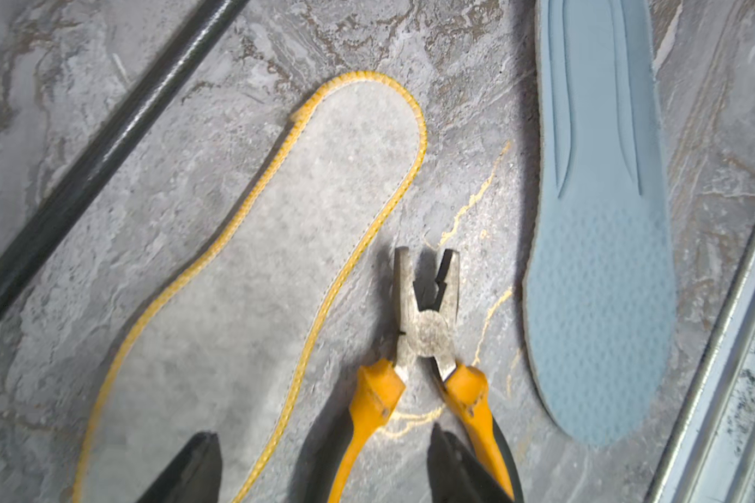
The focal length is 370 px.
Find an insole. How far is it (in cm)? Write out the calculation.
Location: (598, 286)
Edge pixels: (540, 191), (665, 191)
Size in pixels = 665 - 540 = 125 px
True size ~ 7.0 cm
Distance from the camera = focal length * true size / size in pixels = 370 * 7.0 / 125 = 20.7 cm
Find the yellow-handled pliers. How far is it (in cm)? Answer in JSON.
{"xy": [427, 327], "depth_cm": 16.7}
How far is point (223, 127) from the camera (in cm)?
17.4
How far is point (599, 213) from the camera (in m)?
0.194
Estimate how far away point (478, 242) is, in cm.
18.9
